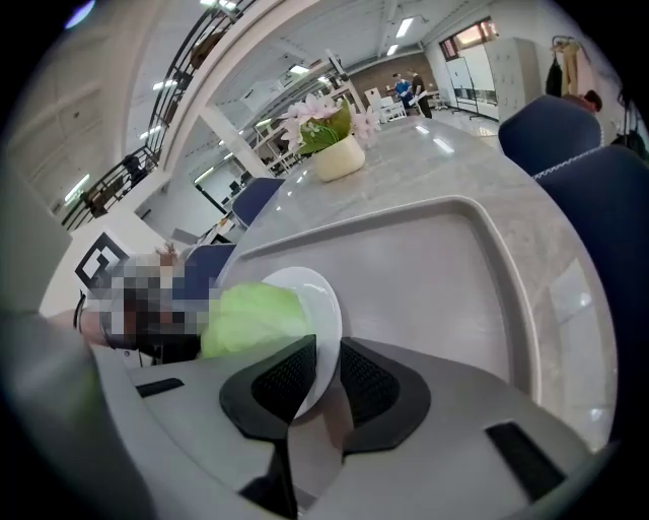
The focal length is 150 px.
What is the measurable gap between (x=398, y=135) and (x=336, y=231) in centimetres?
44.8

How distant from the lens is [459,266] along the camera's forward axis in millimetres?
94

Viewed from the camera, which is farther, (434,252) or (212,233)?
(212,233)

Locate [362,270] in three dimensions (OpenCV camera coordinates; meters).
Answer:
(0.034, 0.006, 0.141)

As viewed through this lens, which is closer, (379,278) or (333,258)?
(379,278)

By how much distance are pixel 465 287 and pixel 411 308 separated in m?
0.042

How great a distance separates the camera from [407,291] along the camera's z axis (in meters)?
0.108

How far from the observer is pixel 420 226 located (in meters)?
0.132

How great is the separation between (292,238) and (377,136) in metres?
0.528

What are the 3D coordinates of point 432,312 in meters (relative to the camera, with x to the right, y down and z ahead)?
(0.073, 0.033, 0.090)

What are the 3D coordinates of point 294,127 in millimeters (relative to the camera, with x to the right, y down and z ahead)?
(-64, -277, 247)

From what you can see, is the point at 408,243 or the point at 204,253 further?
the point at 204,253

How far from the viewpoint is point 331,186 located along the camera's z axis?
338mm

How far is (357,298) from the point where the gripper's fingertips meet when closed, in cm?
4.7

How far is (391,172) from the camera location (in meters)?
0.247

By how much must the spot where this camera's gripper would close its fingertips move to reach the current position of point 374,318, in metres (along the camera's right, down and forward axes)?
(0.044, -0.012, 0.004)

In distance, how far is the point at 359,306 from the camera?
0.123 m

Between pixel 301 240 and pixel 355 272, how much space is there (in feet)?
0.325

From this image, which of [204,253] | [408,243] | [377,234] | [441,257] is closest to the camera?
[441,257]

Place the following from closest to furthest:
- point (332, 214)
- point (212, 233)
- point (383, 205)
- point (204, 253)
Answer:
1. point (383, 205)
2. point (332, 214)
3. point (204, 253)
4. point (212, 233)

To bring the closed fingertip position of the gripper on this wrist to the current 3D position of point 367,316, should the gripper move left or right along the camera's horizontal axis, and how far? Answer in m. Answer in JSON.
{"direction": "right", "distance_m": 0.039}

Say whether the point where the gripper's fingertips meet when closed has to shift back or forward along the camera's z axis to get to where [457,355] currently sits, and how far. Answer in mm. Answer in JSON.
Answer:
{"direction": "back", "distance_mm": 39}

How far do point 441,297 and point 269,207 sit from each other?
55.6 centimetres

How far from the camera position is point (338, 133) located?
0.912 feet

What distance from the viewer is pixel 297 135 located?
0.839 ft

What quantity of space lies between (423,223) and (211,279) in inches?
23.86

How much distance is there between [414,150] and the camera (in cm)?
26.0
